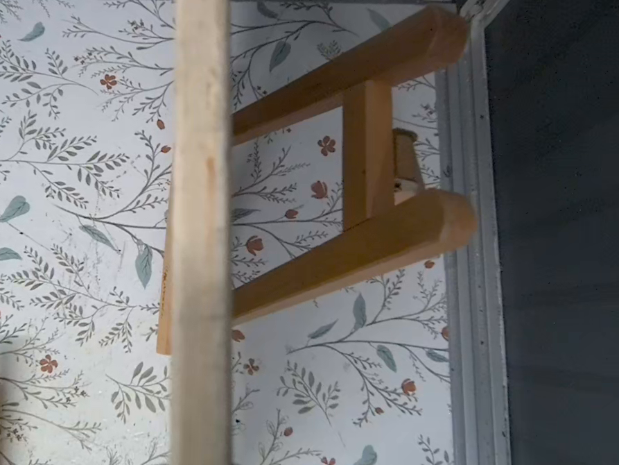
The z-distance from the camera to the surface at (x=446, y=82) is 19 in.
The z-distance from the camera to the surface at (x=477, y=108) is 19 in.
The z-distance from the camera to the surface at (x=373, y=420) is 16 in.
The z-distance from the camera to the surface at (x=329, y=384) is 16 in.
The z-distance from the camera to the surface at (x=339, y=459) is 15 in.
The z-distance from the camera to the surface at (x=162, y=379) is 15 in.
